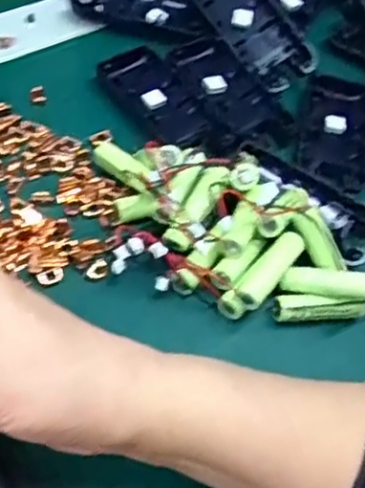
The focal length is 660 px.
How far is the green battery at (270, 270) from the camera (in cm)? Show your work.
Opposite edges: (297, 233), (244, 303)
Physical size ≈ 4.7 cm
Apparent size = sqrt((297 - 244)^2 + (303 - 233)^2) = 88 px
Distance = focal length * physical size / apparent size = 660 * 4.7 / 88 = 35.2 cm
